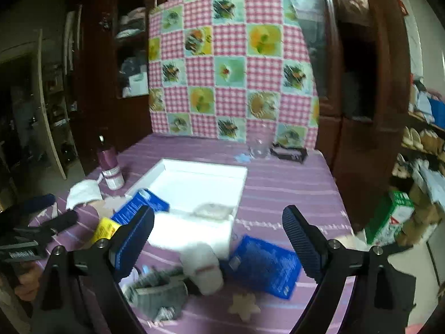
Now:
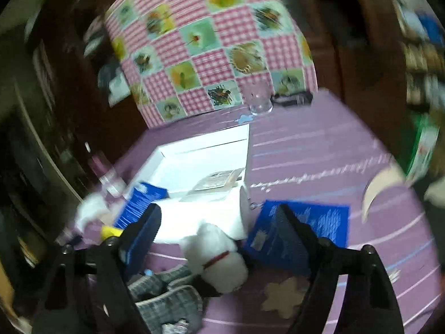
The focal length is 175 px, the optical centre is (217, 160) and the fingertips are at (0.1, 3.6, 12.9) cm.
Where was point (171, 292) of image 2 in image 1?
[169, 284]
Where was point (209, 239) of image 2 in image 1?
[203, 254]
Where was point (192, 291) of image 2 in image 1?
[184, 286]
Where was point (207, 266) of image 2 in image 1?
[197, 272]
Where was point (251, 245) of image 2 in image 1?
[229, 265]
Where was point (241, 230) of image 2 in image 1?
[226, 253]
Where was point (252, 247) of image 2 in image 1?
[230, 266]
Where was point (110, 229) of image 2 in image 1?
[110, 221]
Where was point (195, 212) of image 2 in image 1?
[193, 231]
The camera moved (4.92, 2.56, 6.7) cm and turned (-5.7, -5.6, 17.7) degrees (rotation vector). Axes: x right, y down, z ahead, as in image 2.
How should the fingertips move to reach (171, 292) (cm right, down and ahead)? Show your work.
Match in image 1: (169, 284)
Lens distortion: too large to triangulate
Depth by eye ≈ 11.9 cm
Right of the camera ≈ -4.1 cm
Down from the camera ≈ 11.7 cm
Offset = (right, down, depth) - fingertips = (-4.1, 11.7, 11.9) - (0.1, 3.6, 12.9) = (-4.2, 8.1, -1.0) cm
Would the fingertips close on that exact spot? no
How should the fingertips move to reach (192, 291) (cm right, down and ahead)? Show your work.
Match in image 1: (184, 286)
Lens distortion: too large to triangulate
Depth by eye ≈ 13.1 cm
Right of the camera ≈ -2.4 cm
Down from the camera ≈ 12.5 cm
Offset = (right, down, depth) - fingertips = (-2.4, 12.5, 13.1) - (0.1, 3.6, 12.9) = (-2.5, 8.9, 0.2) cm
Would the fingertips close on that exact spot? no
